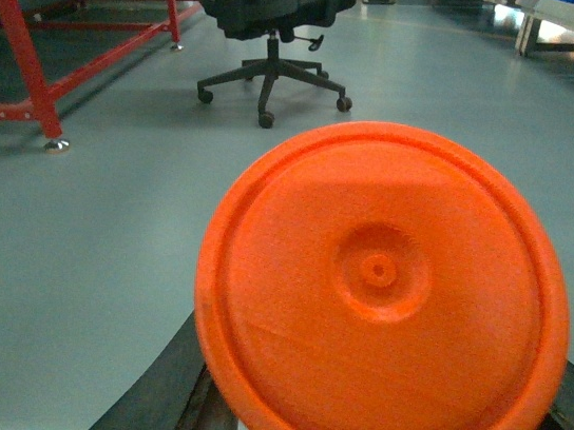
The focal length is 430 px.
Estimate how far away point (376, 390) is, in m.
0.063
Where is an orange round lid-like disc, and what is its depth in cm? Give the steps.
Pixel: (380, 287)
Opposite edges: (196, 276), (561, 276)
Size in pixels = 561 − 196 = 365 px
True size ≈ 5.6 cm
Distance from the camera = focal length × true size ÷ size in pixels = 430 × 5.6 ÷ 365 = 6.6 cm
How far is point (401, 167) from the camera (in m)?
0.065
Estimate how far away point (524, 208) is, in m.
0.066
